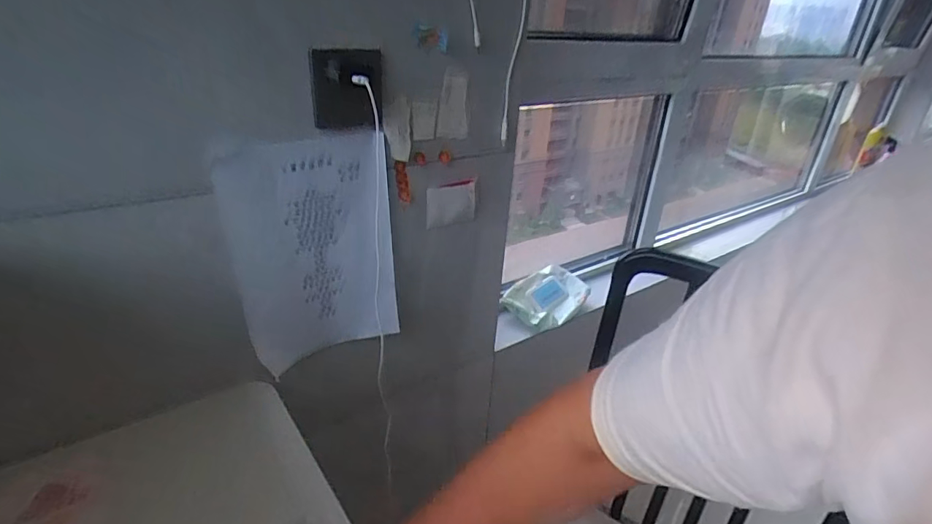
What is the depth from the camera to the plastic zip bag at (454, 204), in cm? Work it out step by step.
Opposite edges: (474, 179), (427, 228)
True size parallel to the image plane ≈ 10.5 cm
Size in pixels = √((474 - 427)² + (228 - 179)²) = 68 px
Focal length ≈ 490 px
Distance from the camera = focal length × true size / size in pixels = 490 × 10.5 / 68 = 75.7 cm
